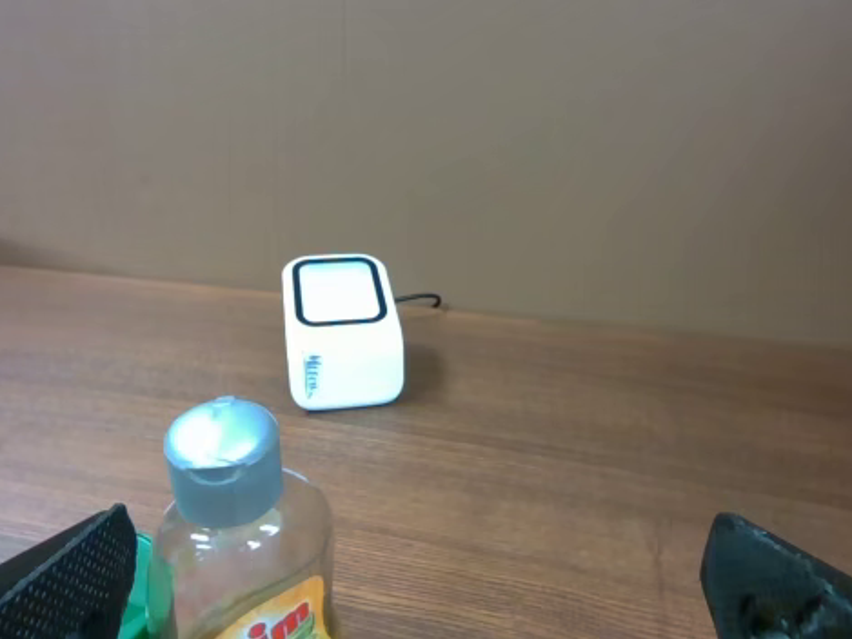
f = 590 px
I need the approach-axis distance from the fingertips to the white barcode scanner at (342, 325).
35.0cm along the approach axis.
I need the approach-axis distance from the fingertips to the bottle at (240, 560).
5.4cm along the approach axis.
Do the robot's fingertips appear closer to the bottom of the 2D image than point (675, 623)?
No.
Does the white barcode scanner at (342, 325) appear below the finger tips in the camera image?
No.
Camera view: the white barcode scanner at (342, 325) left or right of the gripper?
Left, as far as I can tell.
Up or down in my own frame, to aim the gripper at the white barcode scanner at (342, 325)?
It's down in the gripper's frame.
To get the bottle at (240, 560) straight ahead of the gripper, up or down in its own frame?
Shift down.
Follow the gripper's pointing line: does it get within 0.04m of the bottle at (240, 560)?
No
